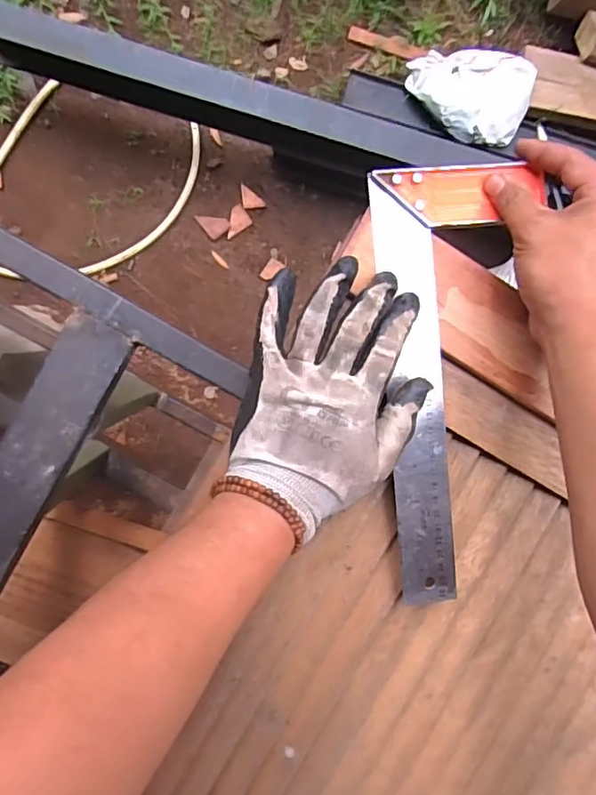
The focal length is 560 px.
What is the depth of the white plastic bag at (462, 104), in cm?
140.6
